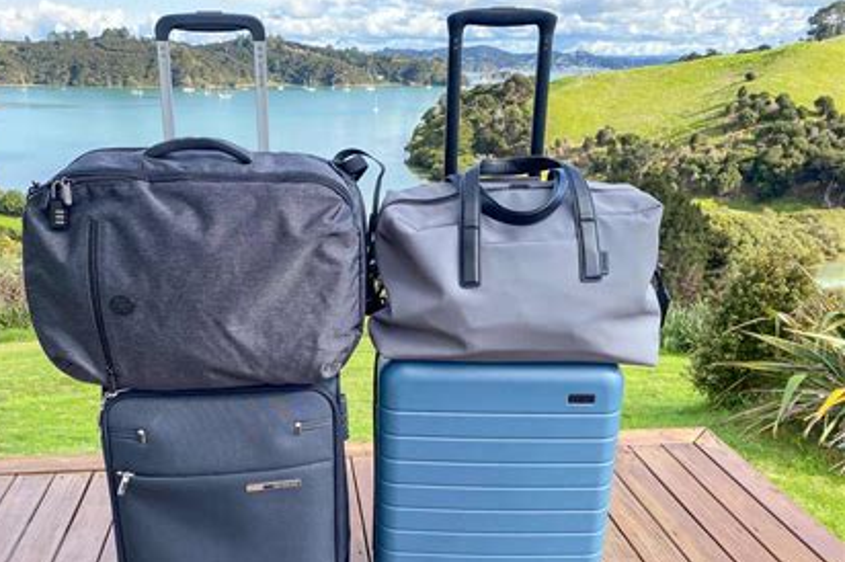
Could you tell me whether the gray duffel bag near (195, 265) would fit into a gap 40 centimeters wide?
No.
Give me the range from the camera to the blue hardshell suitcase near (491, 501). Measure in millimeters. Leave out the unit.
2031
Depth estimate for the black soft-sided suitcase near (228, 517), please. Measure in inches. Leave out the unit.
78.6
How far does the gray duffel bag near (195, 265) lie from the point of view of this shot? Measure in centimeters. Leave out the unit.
184.1
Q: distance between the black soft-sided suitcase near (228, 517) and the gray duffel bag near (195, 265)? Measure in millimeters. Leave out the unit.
442
